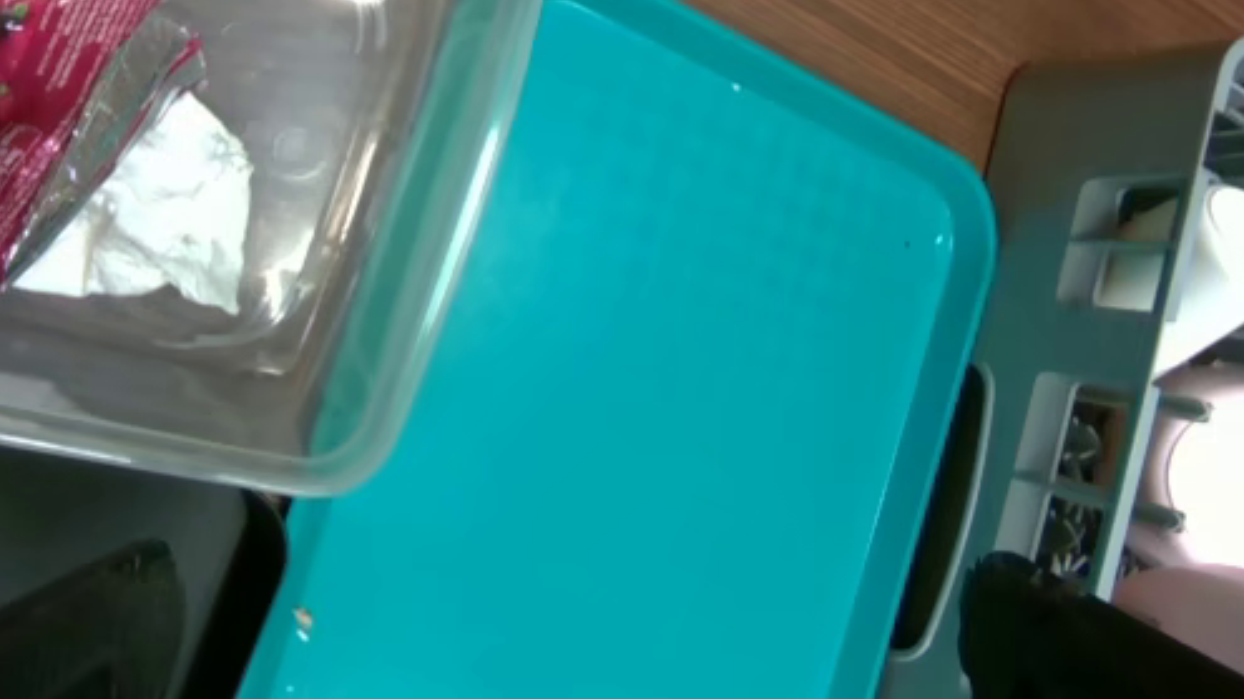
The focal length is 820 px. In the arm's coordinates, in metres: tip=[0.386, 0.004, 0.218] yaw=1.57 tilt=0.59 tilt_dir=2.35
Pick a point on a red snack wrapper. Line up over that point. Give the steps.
Red snack wrapper: pixel (61, 66)
Going straight down, the gripper lands at: (361, 397)
Error right in the picture ≈ -0.070 m
Error up in the picture ≈ 0.085 m
Picture right, in the arm's axes = (cos(yaw), sin(yaw)) = (cos(1.57), sin(1.57)) = (0.001, 1.000)
Picture up, in the arm's axes = (-sin(yaw), cos(yaw)) = (-1.000, 0.001)
Move = error right * picture right + error up * picture up = -0.070 * (0.001, 1.000) + 0.085 * (-1.000, 0.001) = (-0.085, -0.070) m
New position = tip + move = (0.386, 0.004) + (-0.085, -0.070) = (0.301, -0.066) m
Distance to move = sqrt((-0.085)^2 + (-0.070)^2) = 0.110 m
Lined up before moving (within 0.02 m)? 0.110 >= 0.02, so no
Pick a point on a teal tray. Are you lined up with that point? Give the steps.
Teal tray: pixel (609, 566)
Going straight down, the gripper lands at: (361, 397)
Error right in the picture ≈ 0.124 m
Error up in the picture ≈ -0.100 m
Picture right, in the arm's axes = (cos(yaw), sin(yaw)) = (cos(1.57), sin(1.57)) = (0.001, 1.000)
Picture up, in the arm's axes = (-sin(yaw), cos(yaw)) = (-1.000, 0.001)
Move = error right * picture right + error up * picture up = 0.124 * (0.001, 1.000) + (-0.100) * (-1.000, 0.001) = (0.100, 0.124) m
New position = tip + move = (0.386, 0.004) + (0.100, 0.124) = (0.486, 0.128) m
Distance to move = sqrt(0.100^2 + 0.124^2) = 0.159 m
Lined up (within 0.02 m)? 0.159 >= 0.02, so no
